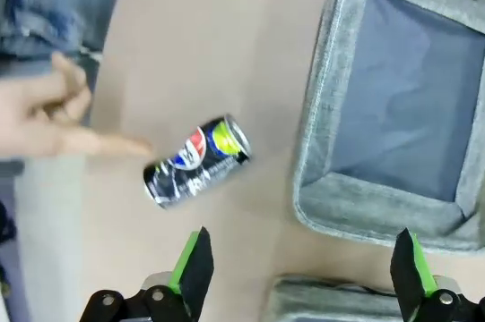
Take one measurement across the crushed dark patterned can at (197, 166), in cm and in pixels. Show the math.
Real span ≈ 4.6 cm
Edge pixels: (183, 145), (210, 184)
Span in pixels = √((210 - 183)² + (184 - 145)²) = 47 px
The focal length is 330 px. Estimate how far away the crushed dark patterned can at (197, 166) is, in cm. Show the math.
Distance from the camera = focal length · real span / span in pixels = 330 · 4.6 / 47 = 32.3 cm
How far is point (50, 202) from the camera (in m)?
1.209
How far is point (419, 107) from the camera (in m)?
0.332
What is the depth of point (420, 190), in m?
0.343
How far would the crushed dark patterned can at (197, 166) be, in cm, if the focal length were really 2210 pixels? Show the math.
Distance from the camera = focal length · real span / span in pixels = 2210 · 4.6 / 47 = 216.3 cm
